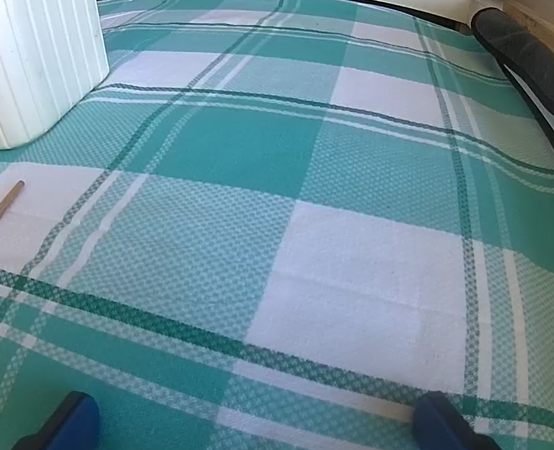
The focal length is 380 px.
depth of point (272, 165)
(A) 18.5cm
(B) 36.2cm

(A)

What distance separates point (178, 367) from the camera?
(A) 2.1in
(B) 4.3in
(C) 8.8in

(B)

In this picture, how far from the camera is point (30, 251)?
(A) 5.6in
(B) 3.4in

(A)

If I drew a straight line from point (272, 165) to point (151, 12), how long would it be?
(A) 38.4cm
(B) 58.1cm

(A)

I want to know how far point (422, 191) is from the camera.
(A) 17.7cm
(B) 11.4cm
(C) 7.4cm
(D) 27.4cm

(A)

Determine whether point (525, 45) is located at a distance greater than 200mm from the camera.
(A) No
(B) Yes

(B)

